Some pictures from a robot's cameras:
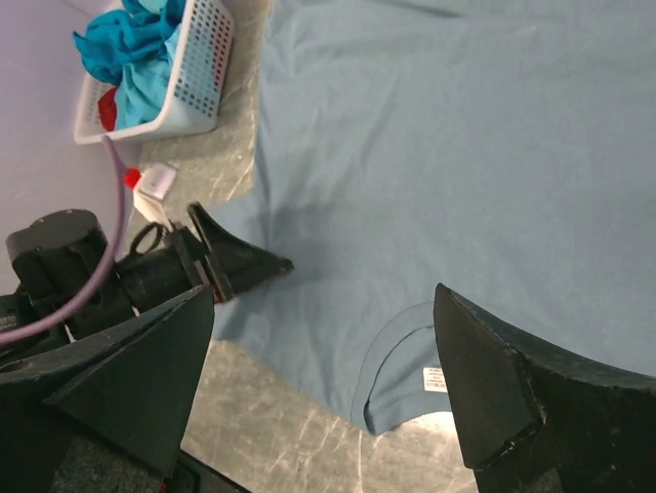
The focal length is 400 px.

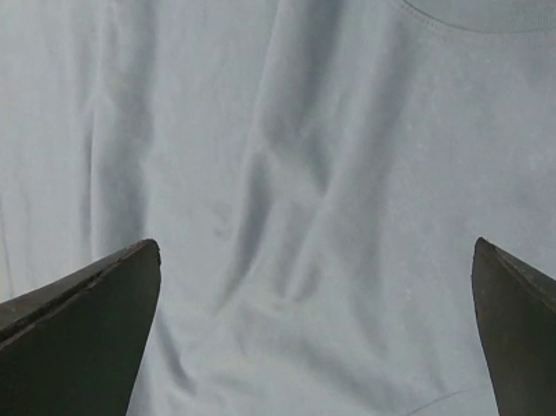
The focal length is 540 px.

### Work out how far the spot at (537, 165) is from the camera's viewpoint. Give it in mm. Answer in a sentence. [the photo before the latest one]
The z-distance from the camera to the spot at (537, 165) is 340 mm.

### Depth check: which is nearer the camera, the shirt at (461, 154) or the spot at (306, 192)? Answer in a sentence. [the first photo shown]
For the shirt at (461, 154) versus the spot at (306, 192), closer to the camera is the shirt at (461, 154).

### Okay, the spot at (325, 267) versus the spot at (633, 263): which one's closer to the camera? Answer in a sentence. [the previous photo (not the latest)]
Comparing how far the spot at (325, 267) and the spot at (633, 263) are from the camera, the nearer is the spot at (633, 263).

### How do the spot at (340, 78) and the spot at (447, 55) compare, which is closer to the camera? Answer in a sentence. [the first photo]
Checking the spot at (340, 78) against the spot at (447, 55), the one with less depth is the spot at (447, 55).

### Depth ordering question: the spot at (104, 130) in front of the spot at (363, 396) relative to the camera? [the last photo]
No.

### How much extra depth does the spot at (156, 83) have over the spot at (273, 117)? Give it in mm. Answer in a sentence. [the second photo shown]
Subtracting the depth of the spot at (273, 117) from that of the spot at (156, 83) gives 60 mm.

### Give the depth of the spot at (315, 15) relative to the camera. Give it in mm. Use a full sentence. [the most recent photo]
The distance from the camera to the spot at (315, 15) comes out to 308 mm.

